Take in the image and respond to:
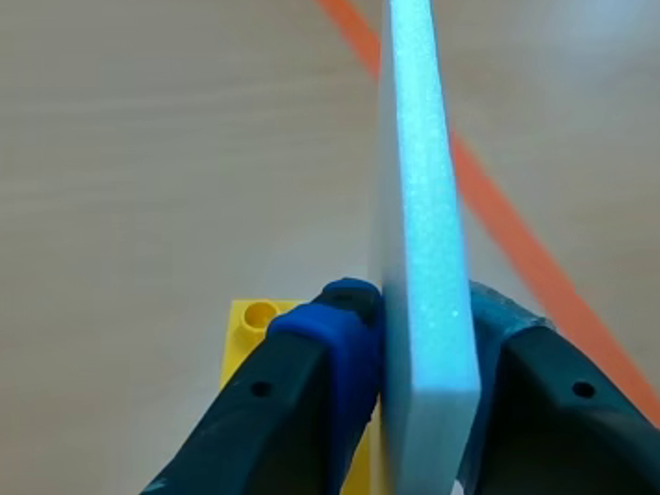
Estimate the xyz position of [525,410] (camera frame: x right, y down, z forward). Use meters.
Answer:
(0.024, 0.020, 0.089)

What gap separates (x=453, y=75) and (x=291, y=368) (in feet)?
1.04

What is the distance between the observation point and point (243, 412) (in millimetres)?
83

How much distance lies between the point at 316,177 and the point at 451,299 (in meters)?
0.24

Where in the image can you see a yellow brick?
(254, 330)

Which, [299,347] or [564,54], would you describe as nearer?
[299,347]

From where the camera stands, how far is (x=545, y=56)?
41.2 centimetres

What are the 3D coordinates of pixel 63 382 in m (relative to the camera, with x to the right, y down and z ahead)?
(-0.085, 0.043, 0.231)

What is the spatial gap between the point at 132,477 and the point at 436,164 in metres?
0.16

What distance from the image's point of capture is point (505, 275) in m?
0.29

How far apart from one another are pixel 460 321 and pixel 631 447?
22mm

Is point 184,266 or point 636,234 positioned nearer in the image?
point 184,266

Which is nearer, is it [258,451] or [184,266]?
[258,451]

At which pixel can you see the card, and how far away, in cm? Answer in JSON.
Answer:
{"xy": [416, 247], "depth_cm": 8.2}

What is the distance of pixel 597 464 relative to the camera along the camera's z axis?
2.98 inches

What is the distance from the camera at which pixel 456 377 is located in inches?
2.87

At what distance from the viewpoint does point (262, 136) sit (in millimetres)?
328

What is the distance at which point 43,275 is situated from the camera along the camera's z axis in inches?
10.20

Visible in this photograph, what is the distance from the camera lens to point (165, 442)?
222 mm
